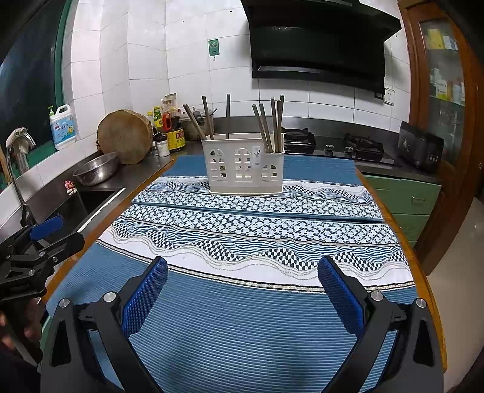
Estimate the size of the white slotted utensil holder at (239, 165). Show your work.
Physical size ≈ 18.9 cm
Edges: (205, 165), (283, 162)
Apparent size = √((283 − 205)² + (165 − 162)²) = 78 px
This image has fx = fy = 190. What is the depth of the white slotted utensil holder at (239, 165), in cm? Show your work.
Depth = focal length × physical size / apparent size = 190 × 18.9 / 78 = 46.0 cm
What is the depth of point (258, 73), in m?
0.94
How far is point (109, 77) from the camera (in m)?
0.70
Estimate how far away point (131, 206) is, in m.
0.47
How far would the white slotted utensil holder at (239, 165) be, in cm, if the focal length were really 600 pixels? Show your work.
Depth = focal length × physical size / apparent size = 600 × 18.9 / 78 = 145.4 cm
